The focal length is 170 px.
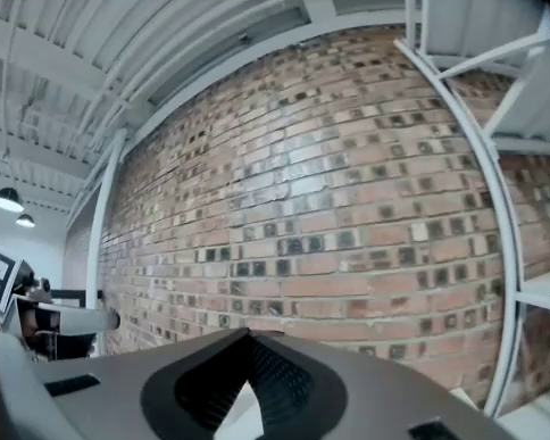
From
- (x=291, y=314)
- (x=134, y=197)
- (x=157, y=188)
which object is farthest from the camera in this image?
(x=134, y=197)

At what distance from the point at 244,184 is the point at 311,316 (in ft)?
1.645

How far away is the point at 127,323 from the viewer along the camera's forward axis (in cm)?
73.1

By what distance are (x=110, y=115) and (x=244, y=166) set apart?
1674 mm

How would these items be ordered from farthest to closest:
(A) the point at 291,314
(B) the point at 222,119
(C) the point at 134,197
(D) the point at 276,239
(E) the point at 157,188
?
1. (C) the point at 134,197
2. (E) the point at 157,188
3. (B) the point at 222,119
4. (D) the point at 276,239
5. (A) the point at 291,314

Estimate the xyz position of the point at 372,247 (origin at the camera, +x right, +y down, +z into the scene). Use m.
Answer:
(0.260, 0.067, 0.431)

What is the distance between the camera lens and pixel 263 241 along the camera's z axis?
21.63 inches

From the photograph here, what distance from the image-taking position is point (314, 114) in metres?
0.609

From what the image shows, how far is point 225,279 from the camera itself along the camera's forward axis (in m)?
0.561

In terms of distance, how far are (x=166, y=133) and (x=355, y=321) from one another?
150.4 cm

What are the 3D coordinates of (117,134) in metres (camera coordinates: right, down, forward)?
(-1.596, -0.965, 1.282)

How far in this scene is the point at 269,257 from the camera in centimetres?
52.5

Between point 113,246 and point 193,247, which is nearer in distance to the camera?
point 193,247

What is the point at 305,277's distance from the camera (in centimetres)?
47.1

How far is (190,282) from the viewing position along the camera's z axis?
61.8cm

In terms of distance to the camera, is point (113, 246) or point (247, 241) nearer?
point (247, 241)

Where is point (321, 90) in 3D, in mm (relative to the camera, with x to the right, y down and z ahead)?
(201, -533, 631)

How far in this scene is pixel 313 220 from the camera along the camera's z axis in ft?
1.671

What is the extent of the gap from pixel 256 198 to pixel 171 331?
70.5 centimetres

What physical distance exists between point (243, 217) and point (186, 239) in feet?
0.990

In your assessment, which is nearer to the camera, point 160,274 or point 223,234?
point 223,234

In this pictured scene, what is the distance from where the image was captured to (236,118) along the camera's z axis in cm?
76.8

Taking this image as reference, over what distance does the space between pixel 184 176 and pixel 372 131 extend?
2.746ft
